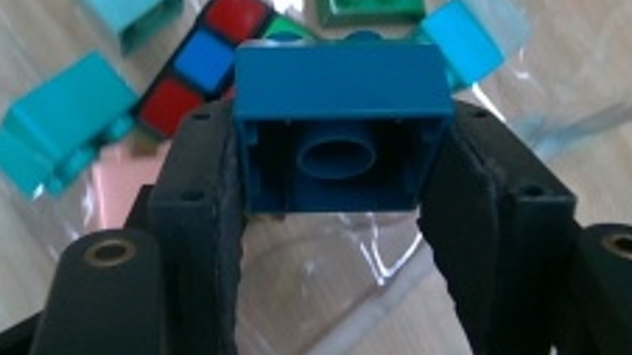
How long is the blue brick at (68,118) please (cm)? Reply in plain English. Somewhere around 4.0 centimetres.
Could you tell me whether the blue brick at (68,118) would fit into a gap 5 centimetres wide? Yes.
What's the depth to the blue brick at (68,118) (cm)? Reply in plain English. Looks like 15.9 centimetres.
